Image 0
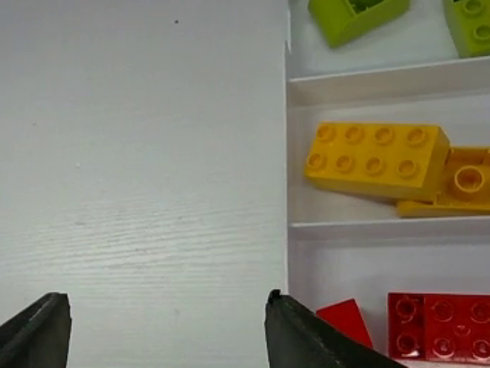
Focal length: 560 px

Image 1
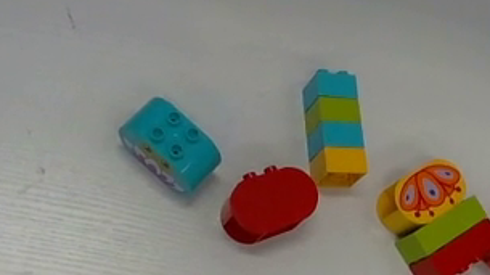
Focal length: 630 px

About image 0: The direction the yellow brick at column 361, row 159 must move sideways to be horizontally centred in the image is left.
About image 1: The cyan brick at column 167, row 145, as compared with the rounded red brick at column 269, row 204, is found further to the left in the image.
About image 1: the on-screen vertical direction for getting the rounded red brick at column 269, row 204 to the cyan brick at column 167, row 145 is up
